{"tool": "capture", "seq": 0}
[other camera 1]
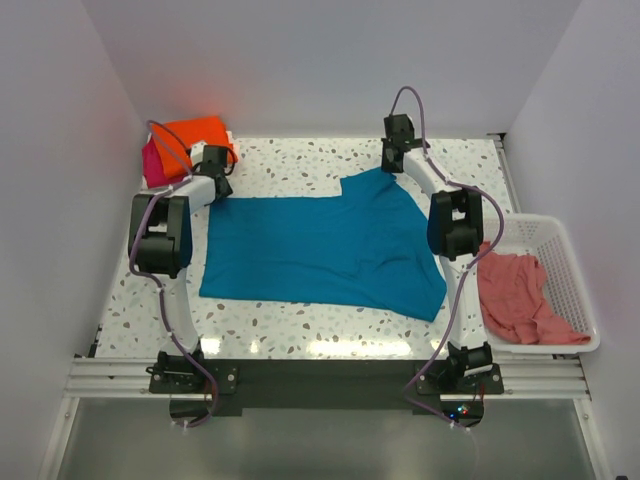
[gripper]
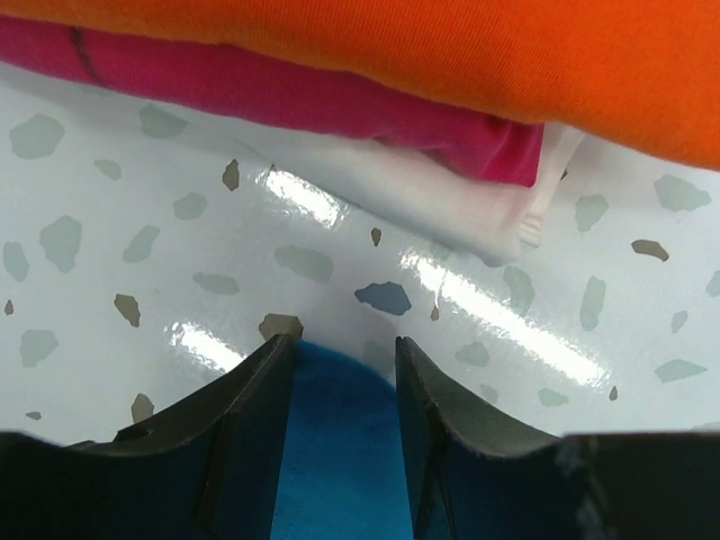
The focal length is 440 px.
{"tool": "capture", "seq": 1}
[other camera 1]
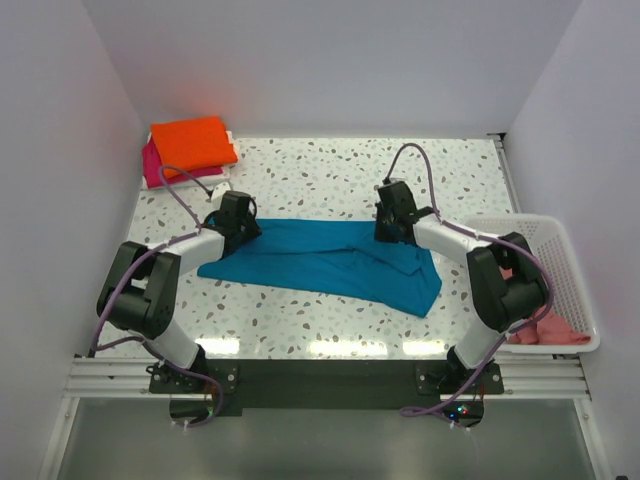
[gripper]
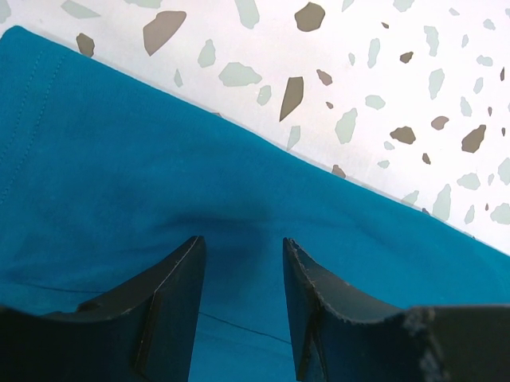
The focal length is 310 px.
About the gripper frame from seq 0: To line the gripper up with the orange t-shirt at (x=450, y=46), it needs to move 22 mm to the right.
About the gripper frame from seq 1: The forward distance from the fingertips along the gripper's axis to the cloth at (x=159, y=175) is 27 mm.
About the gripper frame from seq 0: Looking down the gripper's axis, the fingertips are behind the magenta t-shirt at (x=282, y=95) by 16 mm.
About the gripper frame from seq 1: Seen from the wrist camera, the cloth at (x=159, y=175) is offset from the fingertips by 41 mm to the left.
